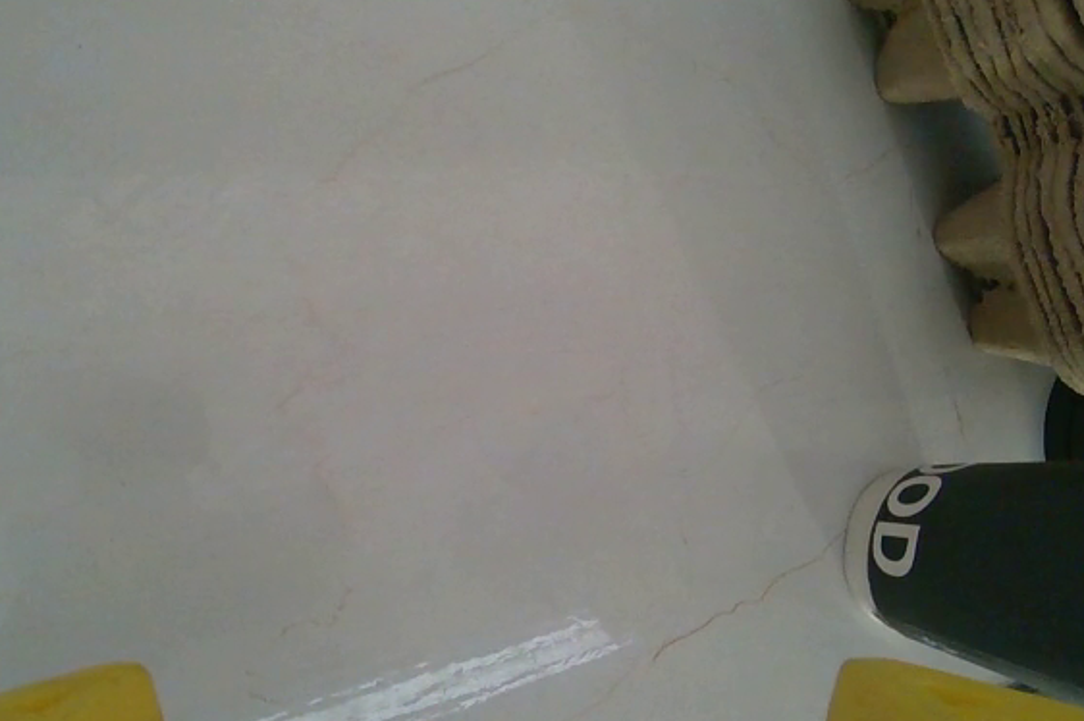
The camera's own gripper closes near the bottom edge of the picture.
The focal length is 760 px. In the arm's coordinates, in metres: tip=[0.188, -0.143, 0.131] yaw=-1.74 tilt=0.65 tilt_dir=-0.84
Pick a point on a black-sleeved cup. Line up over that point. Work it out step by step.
Black-sleeved cup: pixel (971, 558)
Where the gripper would land: (303, 569)
Offset right in the picture ≈ 0.196 m
Offset up in the picture ≈ -0.005 m
Picture right, in the arm's axes = (cos(yaw), sin(yaw)) = (cos(-1.74), sin(-1.74)) = (-0.168, -0.986)
Picture up, in the arm's axes = (-sin(yaw), cos(yaw)) = (0.986, -0.168)
Move = offset right × picture right + offset up × picture up = 0.196 × (-0.168, -0.986) + (-0.005) × (0.986, -0.168) = (-0.038, -0.192) m
Target = tip + move = (0.188, -0.143) + (-0.038, -0.192) = (0.150, -0.335) m
Distance to move = √((-0.038)² + (-0.192)²) = 0.196 m
Already lined up (within 0.02 m)? 0.196 ≥ 0.02, so no
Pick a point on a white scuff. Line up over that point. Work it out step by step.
White scuff: pixel (375, 708)
Where the gripper would land: (303, 569)
Offset right in the picture ≈ 0.020 m
Offset up in the picture ≈ -0.039 m
Picture right, in the arm's axes = (cos(yaw), sin(yaw)) = (cos(-1.74), sin(-1.74)) = (-0.168, -0.986)
Picture up, in the arm's axes = (-sin(yaw), cos(yaw)) = (0.986, -0.168)
Move = offset right × picture right + offset up × picture up = 0.020 × (-0.168, -0.986) + (-0.039) × (0.986, -0.168) = (-0.042, -0.013) m
Target = tip + move = (0.188, -0.143) + (-0.042, -0.013) = (0.146, -0.156) m
Distance to move = √((-0.042)² + (-0.013)²) = 0.044 m
Already lined up (within 0.02 m)? 0.044 ≥ 0.02, so no
